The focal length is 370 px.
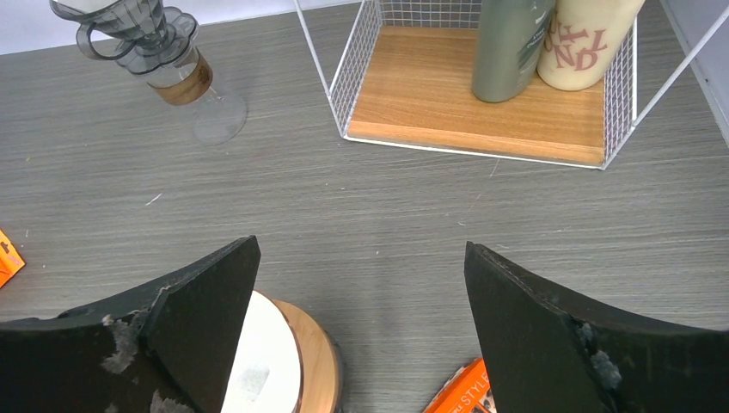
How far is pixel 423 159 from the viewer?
17.49 inches

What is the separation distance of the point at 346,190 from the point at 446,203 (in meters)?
0.118

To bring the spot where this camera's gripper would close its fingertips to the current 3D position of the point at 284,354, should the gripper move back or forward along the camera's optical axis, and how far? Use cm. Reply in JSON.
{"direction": "forward", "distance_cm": 5.1}

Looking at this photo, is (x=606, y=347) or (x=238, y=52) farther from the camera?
(x=238, y=52)

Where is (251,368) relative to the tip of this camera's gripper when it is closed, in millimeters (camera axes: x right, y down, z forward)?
(-60, 71, 51)

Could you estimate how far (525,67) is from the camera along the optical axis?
39.9cm

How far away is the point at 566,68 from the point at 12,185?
2.514 feet

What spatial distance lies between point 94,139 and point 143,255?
0.232m

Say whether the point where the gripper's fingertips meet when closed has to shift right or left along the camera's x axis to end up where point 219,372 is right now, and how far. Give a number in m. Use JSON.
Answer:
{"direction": "left", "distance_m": 0.042}

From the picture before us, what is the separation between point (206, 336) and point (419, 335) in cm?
29.0

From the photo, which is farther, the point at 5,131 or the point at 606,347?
the point at 5,131

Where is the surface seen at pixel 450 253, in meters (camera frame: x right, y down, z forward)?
(0.088, 0.048, 0.392)

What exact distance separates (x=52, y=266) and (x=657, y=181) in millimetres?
722

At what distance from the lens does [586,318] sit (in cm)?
7.4

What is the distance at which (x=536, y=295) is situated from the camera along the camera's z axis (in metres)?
0.091

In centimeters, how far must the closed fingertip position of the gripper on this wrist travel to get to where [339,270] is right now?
26.1

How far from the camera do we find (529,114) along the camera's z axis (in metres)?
0.430

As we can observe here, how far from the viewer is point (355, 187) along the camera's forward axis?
444 millimetres

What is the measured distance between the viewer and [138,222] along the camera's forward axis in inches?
18.79

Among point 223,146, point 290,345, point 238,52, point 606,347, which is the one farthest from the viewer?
point 238,52

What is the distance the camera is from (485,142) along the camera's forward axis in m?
0.427

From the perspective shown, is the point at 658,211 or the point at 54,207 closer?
the point at 658,211

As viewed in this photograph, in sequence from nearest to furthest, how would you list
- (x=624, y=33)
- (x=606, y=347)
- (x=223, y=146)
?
(x=606, y=347)
(x=624, y=33)
(x=223, y=146)

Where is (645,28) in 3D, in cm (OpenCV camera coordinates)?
(35.7, -22.9, 47.1)

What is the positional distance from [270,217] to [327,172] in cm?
8.7

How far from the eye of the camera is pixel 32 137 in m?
0.582

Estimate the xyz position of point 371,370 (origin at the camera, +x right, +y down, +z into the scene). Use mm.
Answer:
(5, 157, 357)
